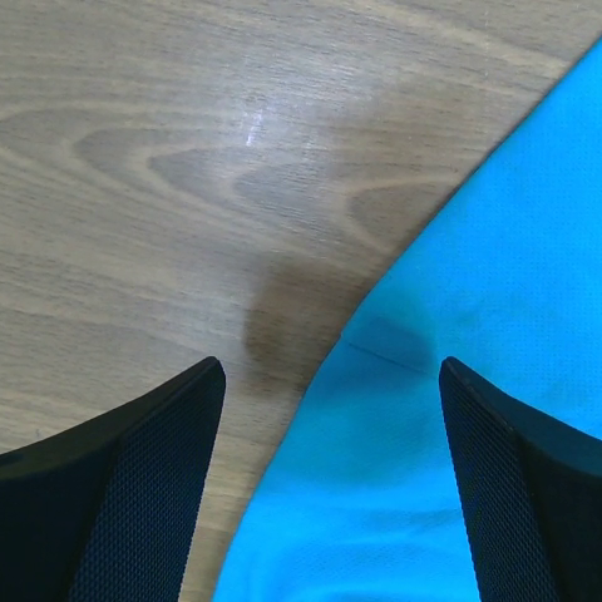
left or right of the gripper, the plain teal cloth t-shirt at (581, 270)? Right, I think.
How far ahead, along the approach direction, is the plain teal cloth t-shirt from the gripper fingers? Still 24 mm.
